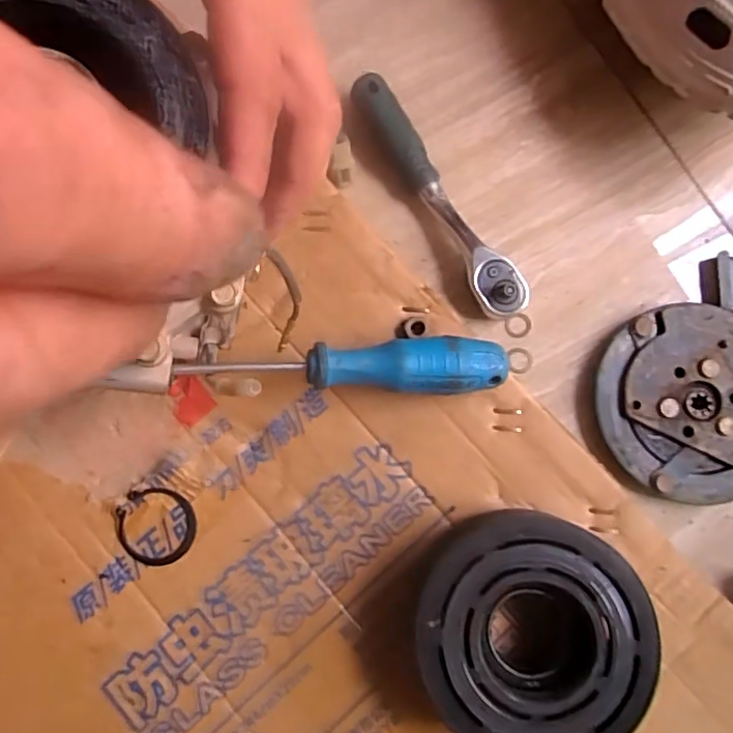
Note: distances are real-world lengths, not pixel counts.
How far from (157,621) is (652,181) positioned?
13.65 inches

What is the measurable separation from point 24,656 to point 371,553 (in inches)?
6.93

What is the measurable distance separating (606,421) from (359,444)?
0.417 feet

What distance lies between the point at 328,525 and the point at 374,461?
0.129 feet

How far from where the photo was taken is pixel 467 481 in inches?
11.97

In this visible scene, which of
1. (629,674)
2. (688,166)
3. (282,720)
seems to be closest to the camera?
(629,674)

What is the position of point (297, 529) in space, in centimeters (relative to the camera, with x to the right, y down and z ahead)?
(-3.5, 8.2, 30.4)

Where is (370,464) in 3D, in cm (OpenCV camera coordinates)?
(0.1, 5.0, 30.9)

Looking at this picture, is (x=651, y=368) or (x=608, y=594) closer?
(x=608, y=594)

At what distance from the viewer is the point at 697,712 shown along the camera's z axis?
0.964 ft

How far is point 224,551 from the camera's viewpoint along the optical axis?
30.1 centimetres

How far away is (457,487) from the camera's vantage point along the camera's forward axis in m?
0.304

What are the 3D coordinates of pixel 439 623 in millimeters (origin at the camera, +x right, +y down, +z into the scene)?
(31, 111, 265)

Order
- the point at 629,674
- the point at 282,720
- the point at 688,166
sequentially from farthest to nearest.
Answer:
the point at 688,166 → the point at 282,720 → the point at 629,674

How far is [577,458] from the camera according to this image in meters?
0.306

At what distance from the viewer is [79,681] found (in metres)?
0.289

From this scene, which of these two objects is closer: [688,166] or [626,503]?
[626,503]

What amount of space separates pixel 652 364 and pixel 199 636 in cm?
26.4

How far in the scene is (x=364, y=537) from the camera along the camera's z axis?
0.996 ft

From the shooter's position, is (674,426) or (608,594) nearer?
(608,594)

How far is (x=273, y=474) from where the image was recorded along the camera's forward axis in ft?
1.011

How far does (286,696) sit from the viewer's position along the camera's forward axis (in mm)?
292

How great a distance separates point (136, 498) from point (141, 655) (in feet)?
0.244
